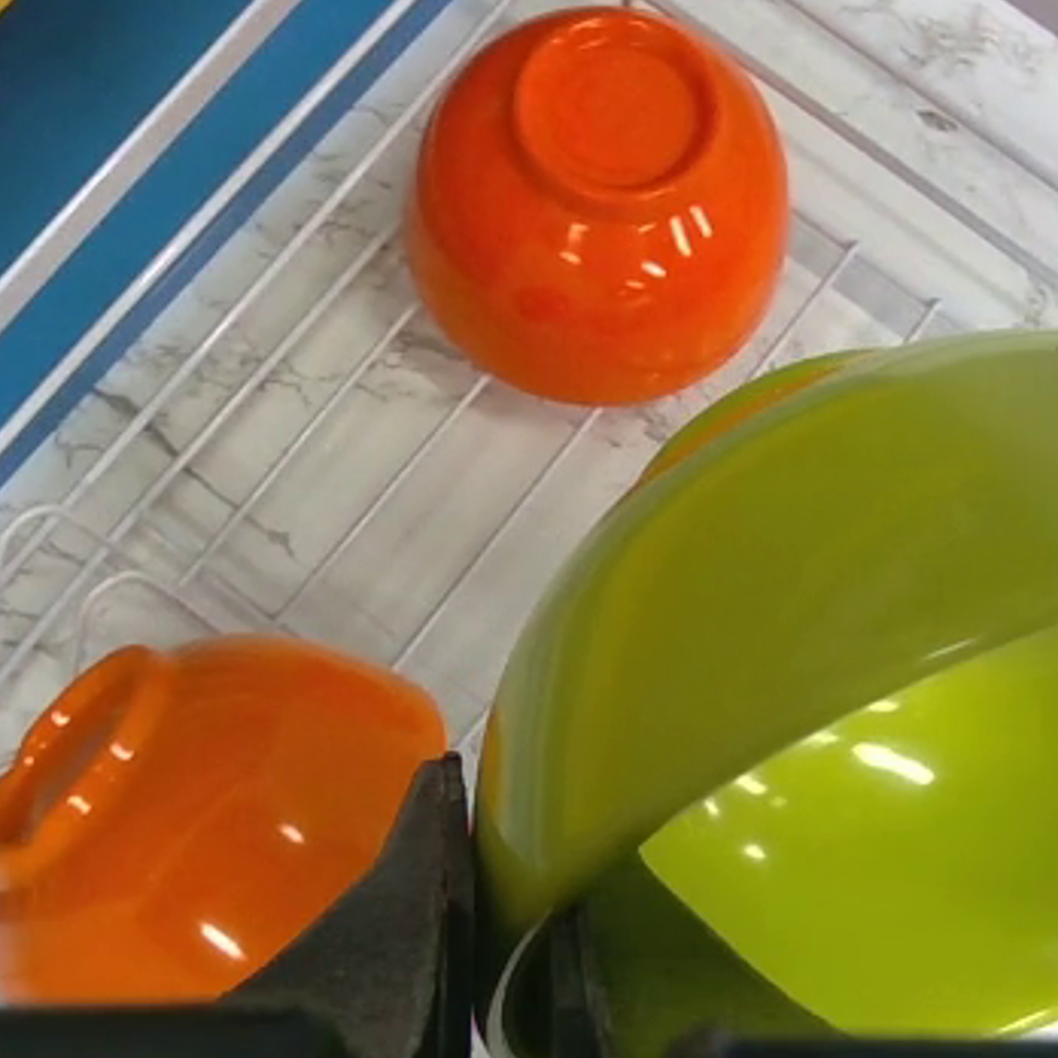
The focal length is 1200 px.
toward the lime green bowl at pixel (855,685), the camera-relative depth direction for the orange bowl at pixel (597,220): closer
Vertical direction in the photo, the orange bowl at pixel (597,220) to the lime green bowl at pixel (855,685): down.
The direction the lime green bowl at pixel (855,685) must move sideways to be horizontally centred in the image is left.
